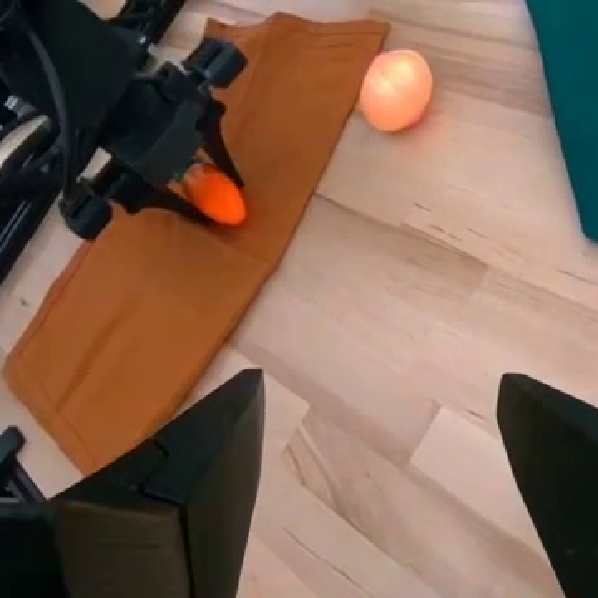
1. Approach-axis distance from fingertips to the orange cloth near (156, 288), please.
It's 0.352 metres.
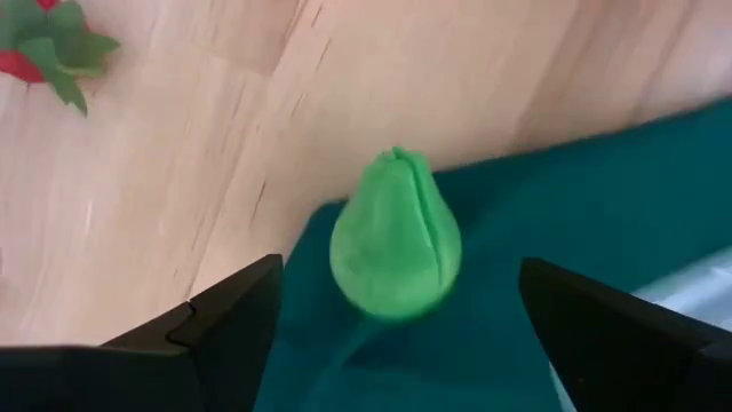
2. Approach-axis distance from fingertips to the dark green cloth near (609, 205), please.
It's 0.065 metres.
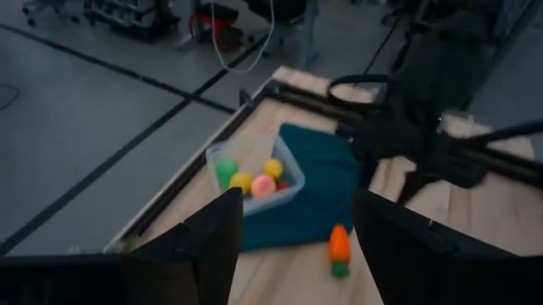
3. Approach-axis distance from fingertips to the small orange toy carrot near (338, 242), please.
It's 0.313 metres.
